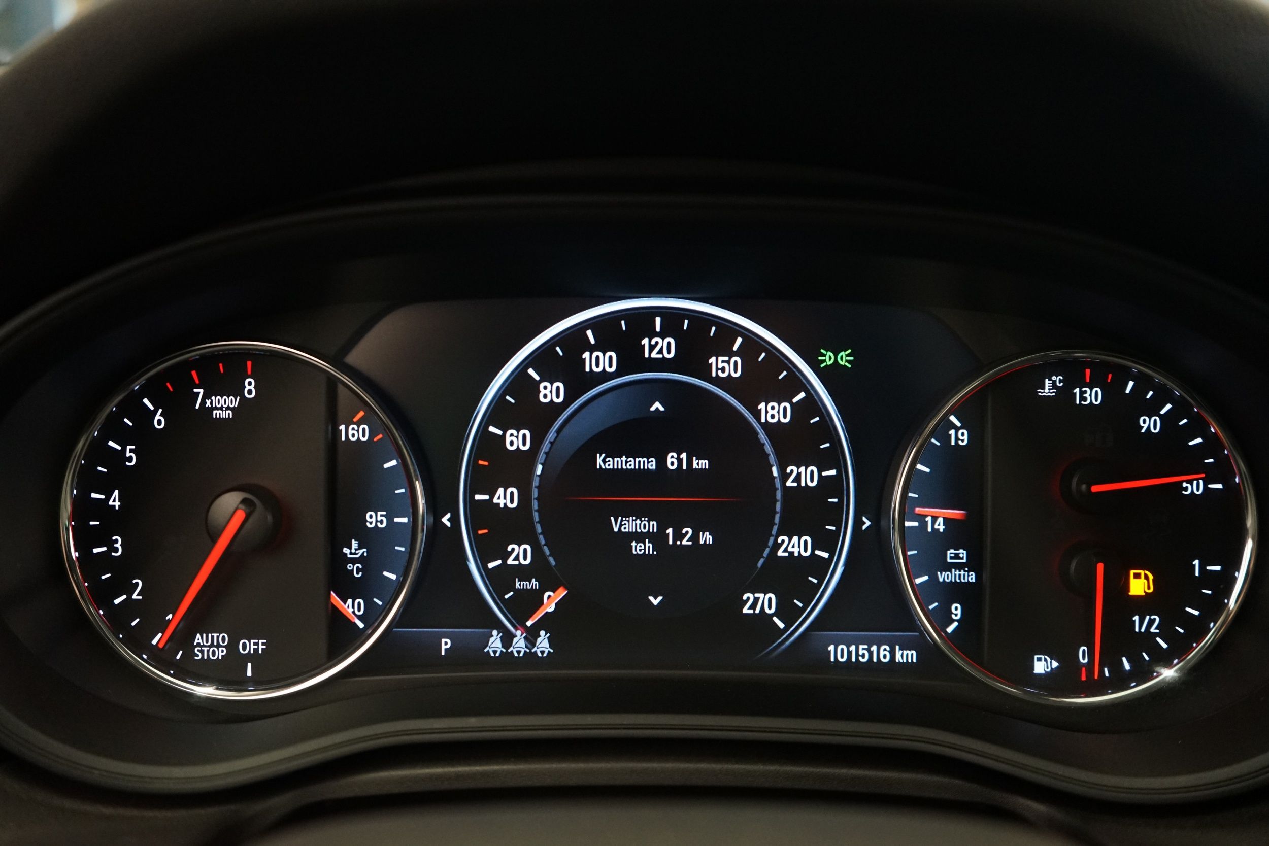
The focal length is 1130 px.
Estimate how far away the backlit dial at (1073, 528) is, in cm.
30.5
